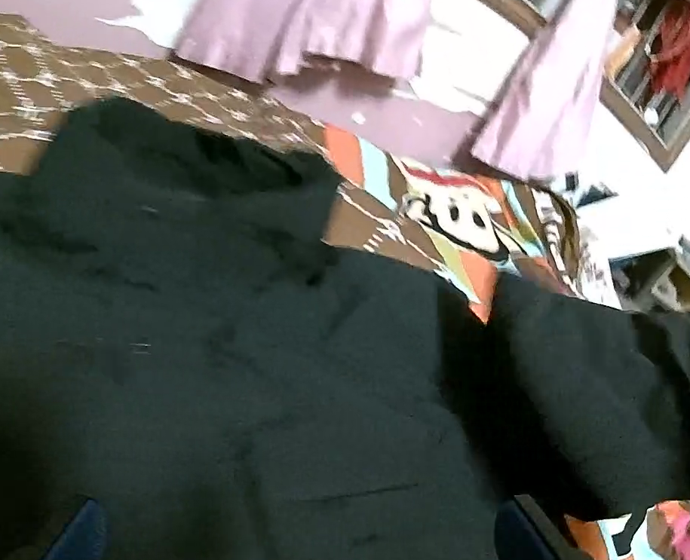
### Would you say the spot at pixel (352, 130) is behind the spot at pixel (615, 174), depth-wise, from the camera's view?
no

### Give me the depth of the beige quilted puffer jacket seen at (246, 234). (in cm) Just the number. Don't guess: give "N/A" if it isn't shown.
N/A

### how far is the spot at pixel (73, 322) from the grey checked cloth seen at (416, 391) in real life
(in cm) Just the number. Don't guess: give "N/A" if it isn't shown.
N/A

